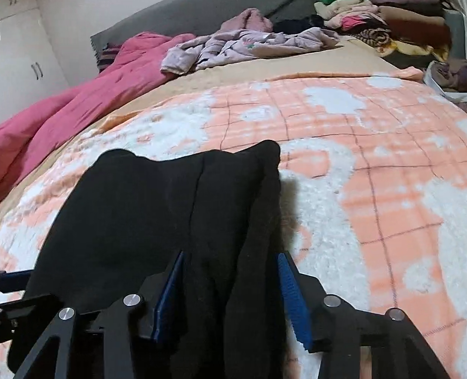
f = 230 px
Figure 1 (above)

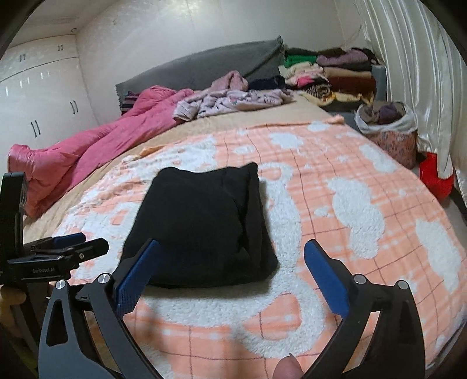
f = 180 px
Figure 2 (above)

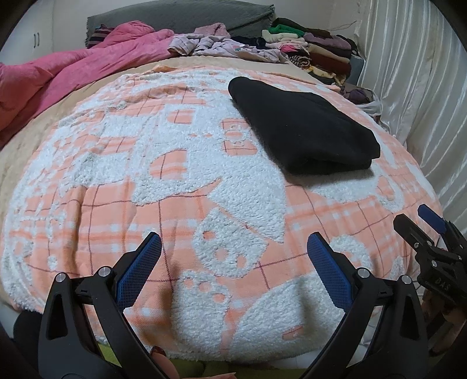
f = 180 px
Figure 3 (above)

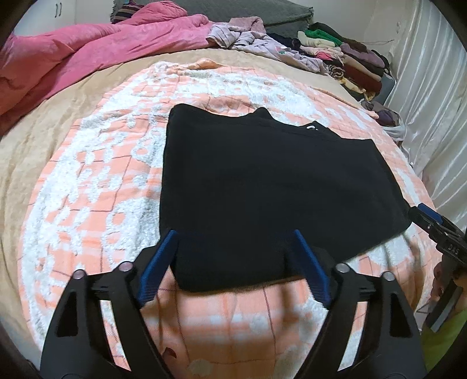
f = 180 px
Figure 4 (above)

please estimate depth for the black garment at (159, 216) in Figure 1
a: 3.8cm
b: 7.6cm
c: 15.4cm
c
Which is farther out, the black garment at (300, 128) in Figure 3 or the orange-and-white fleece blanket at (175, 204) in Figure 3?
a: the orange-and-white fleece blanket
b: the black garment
b
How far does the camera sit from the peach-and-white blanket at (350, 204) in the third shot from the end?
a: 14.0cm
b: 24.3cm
b
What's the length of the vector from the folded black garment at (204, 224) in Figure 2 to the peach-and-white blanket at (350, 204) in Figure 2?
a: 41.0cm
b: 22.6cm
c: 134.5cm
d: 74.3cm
b
